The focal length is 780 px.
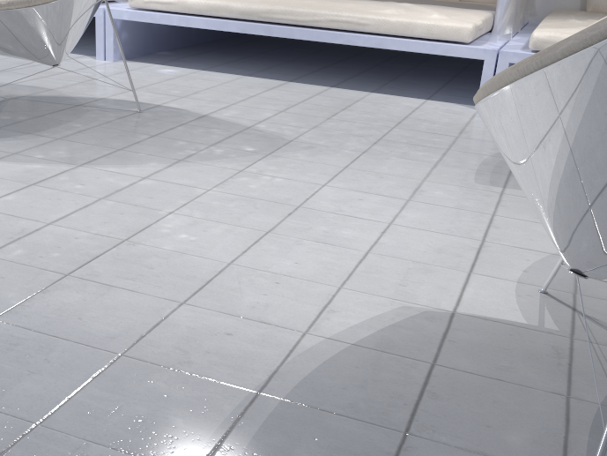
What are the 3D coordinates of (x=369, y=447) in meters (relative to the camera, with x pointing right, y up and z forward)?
(0.10, -0.35, 1.23)

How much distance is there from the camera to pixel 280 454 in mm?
1188

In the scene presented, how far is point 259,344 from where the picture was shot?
151 cm

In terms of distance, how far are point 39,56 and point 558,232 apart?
7.38 feet

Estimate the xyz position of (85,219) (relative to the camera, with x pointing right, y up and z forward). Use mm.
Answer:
(-588, 24, 2074)

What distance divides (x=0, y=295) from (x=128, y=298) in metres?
0.27

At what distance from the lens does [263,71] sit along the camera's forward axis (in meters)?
4.61

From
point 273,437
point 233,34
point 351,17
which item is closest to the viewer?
point 273,437

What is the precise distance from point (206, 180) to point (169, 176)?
0.40 ft

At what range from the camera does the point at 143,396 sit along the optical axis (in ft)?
4.27

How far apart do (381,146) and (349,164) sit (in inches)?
13.1

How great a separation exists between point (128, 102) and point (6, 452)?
258 cm

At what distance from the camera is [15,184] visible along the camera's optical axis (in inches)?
90.4

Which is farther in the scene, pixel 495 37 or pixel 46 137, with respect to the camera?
pixel 495 37

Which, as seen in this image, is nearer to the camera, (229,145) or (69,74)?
(229,145)

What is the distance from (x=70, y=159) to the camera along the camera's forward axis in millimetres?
2597

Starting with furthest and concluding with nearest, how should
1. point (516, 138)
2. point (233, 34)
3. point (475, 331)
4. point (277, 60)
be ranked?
point (233, 34) > point (277, 60) > point (475, 331) > point (516, 138)

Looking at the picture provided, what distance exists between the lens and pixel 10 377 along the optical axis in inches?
51.8

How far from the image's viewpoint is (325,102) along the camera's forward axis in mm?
3862

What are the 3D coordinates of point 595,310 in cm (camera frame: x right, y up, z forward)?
(65, -19, 180)

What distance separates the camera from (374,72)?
192 inches

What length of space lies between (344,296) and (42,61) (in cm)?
186

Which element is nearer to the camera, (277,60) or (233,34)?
(277,60)
